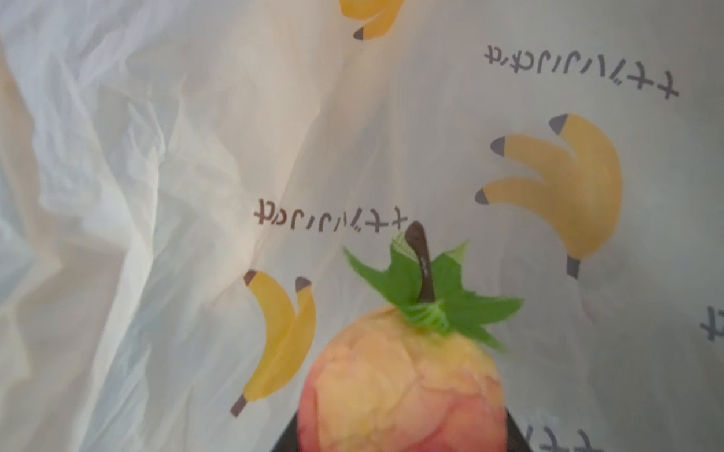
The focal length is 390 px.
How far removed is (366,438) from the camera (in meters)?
0.067

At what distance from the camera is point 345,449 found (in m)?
0.068

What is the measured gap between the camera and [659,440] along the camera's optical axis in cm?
13.2

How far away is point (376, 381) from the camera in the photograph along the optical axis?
0.070 metres

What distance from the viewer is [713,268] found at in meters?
0.132

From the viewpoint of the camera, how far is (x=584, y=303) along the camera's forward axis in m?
0.150

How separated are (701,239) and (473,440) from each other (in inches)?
5.19

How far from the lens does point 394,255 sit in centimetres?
9.7

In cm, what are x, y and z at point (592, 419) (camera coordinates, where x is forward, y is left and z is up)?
(14.2, -8.7, -6.8)

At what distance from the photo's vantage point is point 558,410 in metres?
0.148

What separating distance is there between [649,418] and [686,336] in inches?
1.21

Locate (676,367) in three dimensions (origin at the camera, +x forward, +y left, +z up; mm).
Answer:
(133, -113, -48)

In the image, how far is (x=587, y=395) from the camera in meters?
0.145

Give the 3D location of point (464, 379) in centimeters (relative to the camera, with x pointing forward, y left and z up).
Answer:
(6.9, -1.9, -2.5)
